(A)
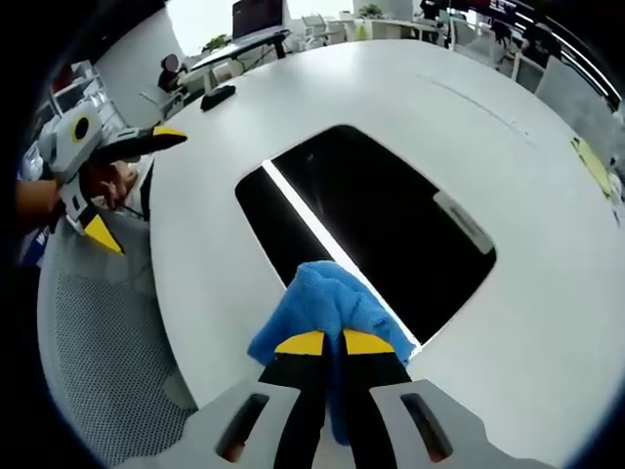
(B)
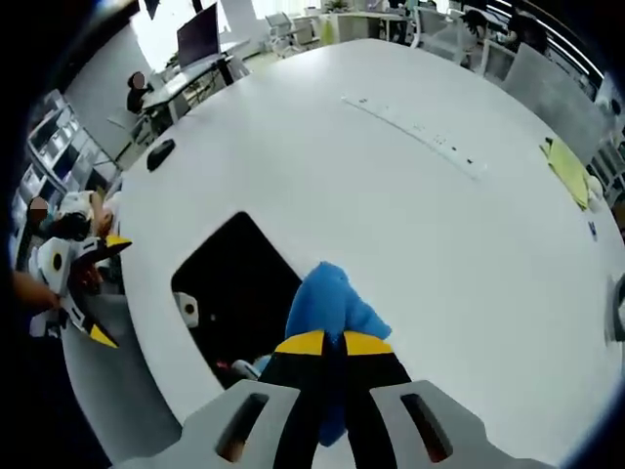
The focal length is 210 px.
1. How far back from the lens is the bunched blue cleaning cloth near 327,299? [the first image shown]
0.118m
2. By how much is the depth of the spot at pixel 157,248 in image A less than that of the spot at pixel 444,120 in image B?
0.112m
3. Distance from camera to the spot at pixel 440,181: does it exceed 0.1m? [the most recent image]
yes
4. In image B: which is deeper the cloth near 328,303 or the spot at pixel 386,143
the spot at pixel 386,143
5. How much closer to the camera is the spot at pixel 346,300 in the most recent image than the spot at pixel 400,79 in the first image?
0.183m
